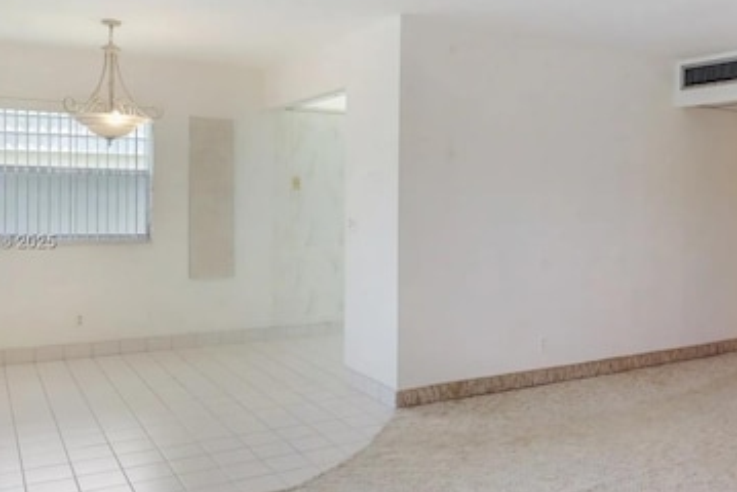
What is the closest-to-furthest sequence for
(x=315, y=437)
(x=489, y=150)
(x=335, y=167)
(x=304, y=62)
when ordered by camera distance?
(x=315, y=437) < (x=489, y=150) < (x=304, y=62) < (x=335, y=167)

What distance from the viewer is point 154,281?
692cm

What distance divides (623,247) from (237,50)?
11.5ft

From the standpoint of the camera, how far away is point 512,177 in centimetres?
529

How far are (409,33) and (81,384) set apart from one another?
137 inches

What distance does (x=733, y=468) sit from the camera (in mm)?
3665

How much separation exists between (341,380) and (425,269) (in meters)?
1.27

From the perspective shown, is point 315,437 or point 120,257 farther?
point 120,257

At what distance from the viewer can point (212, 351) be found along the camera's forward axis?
22.6 feet

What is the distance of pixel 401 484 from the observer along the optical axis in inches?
142

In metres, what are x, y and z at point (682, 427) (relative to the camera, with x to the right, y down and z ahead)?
(1.91, 1.10, 4.34)

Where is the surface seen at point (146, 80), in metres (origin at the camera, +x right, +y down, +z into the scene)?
(-1.92, -1.45, 6.77)

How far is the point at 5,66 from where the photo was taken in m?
6.31

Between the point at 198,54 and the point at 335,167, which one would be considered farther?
the point at 335,167

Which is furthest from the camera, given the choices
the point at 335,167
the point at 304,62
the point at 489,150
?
the point at 335,167

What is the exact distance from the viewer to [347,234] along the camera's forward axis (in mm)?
5561

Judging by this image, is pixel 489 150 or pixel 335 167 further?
pixel 335 167

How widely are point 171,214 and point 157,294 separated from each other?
0.73 m

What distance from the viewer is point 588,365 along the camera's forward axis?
18.6 ft

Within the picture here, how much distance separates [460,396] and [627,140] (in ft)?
8.05

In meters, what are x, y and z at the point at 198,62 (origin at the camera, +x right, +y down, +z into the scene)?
(-1.50, -1.65, 6.88)

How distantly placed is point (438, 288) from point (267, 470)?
1743 mm

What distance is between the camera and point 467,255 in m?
5.13
